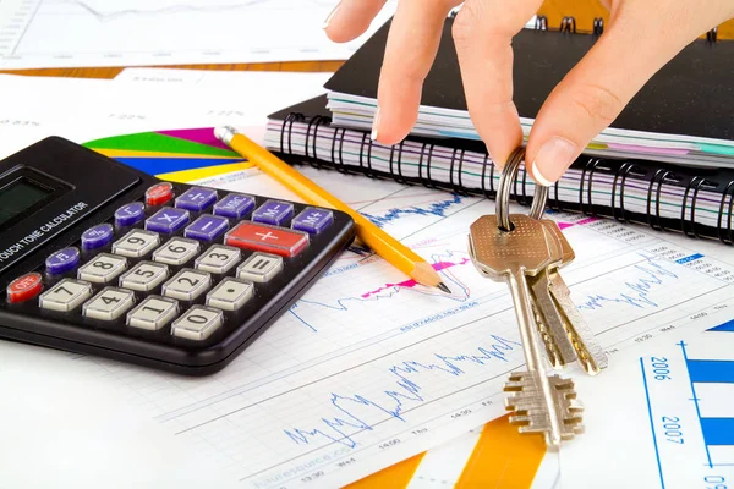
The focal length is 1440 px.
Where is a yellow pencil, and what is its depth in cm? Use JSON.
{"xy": [329, 201], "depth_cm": 58.5}
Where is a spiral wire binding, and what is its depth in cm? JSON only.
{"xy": [518, 193], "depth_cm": 59.1}
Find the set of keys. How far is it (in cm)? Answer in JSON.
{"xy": [537, 312], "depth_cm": 48.2}
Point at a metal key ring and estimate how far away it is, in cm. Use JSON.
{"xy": [507, 188], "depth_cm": 48.7}
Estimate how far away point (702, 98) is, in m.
0.594
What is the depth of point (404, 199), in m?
0.607
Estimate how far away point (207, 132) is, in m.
0.675
